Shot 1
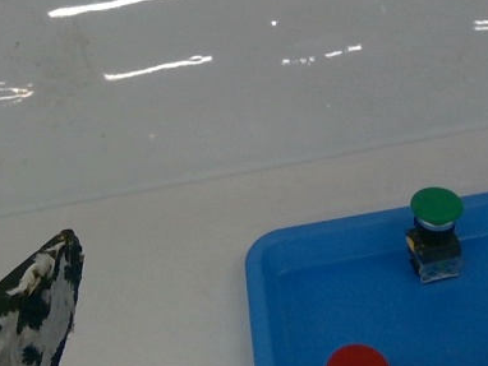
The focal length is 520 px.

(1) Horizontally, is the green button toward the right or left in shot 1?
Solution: right
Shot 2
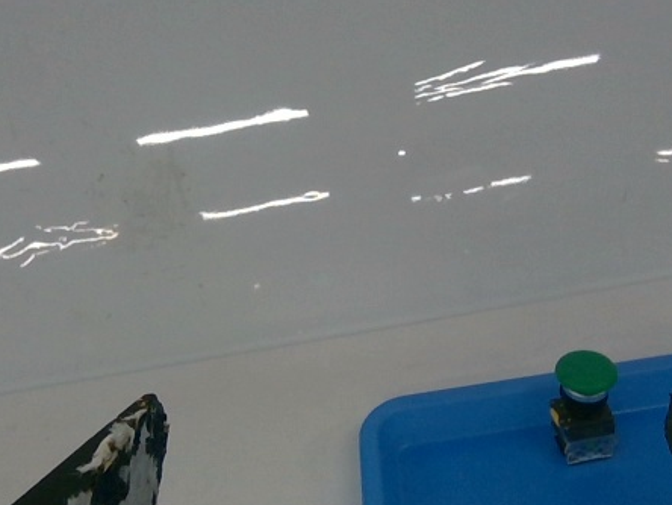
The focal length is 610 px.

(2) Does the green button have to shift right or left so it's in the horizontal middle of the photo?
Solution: left
